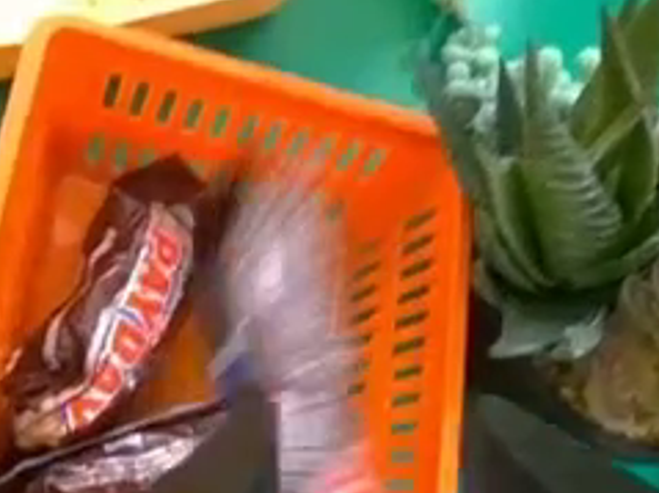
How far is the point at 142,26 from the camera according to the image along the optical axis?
0.238 meters

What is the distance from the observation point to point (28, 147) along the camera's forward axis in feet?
0.654

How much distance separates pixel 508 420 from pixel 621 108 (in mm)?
108

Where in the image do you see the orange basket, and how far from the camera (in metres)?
(199, 84), 0.214 metres

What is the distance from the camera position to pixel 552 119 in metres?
0.182

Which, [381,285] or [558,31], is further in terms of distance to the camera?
[558,31]

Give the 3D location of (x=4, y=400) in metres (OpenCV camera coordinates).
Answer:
(-0.077, 0.036, 0.205)

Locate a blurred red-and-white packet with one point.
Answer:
(304, 403)

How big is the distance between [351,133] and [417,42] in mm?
99

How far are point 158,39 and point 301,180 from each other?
0.057 meters

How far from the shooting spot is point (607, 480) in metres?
0.081

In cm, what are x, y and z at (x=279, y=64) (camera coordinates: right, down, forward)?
(-1.6, -5.8, 28.9)

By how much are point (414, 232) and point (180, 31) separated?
0.089 meters

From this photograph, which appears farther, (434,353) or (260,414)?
(434,353)

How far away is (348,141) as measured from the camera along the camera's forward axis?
9.08 inches

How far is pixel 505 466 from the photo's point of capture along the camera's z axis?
0.088 meters

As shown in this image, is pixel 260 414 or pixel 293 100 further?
pixel 293 100

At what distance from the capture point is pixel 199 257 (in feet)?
0.755

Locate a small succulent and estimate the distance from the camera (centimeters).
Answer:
(610, 194), 19.2 centimeters

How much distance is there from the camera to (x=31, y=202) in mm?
214
